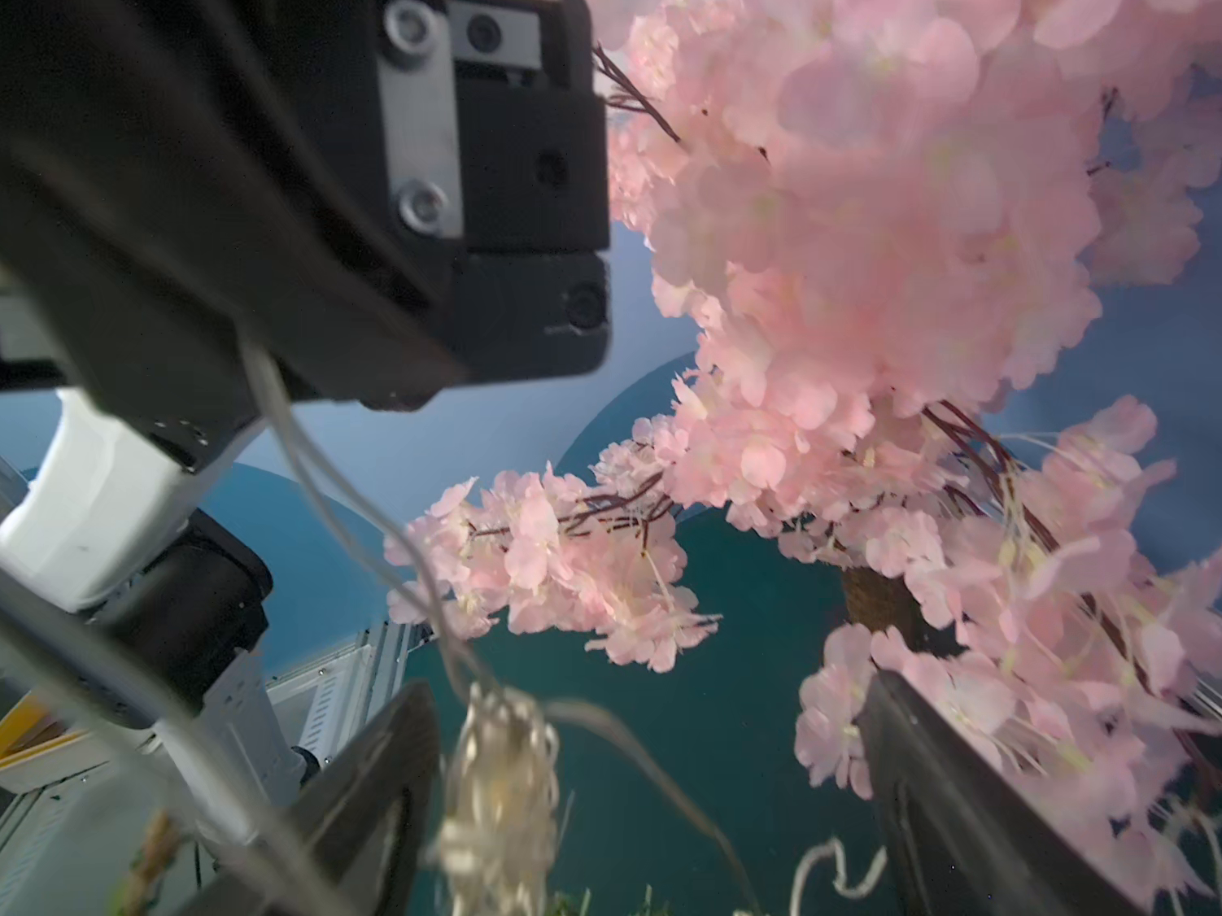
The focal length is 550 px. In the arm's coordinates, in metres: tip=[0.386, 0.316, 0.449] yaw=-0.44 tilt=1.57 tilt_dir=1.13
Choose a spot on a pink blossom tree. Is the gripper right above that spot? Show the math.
Pink blossom tree: pixel (872, 196)
Where the gripper would land: below the picture
Error right in the picture ≈ 0.084 m
Error up in the picture ≈ 0.109 m
Picture right, in the arm's axes = (cos(yaw), sin(yaw)) = (cos(-0.44), sin(-0.44)) = (0.905, -0.426)
Picture up, in the arm's axes = (-sin(yaw), cos(yaw)) = (0.426, 0.905)
Move = error right · picture right + error up · picture up = 0.084 · (0.905, -0.426) + 0.109 · (0.426, 0.905) = (0.122, 0.063) m
Target = tip + move = (0.386, 0.316) + (0.122, 0.063) = (0.508, 0.379) m
Length of the move = √(0.122² + 0.063²) = 0.137 m
Lined up (within 0.02 m)? 0.137 ≥ 0.02, so no
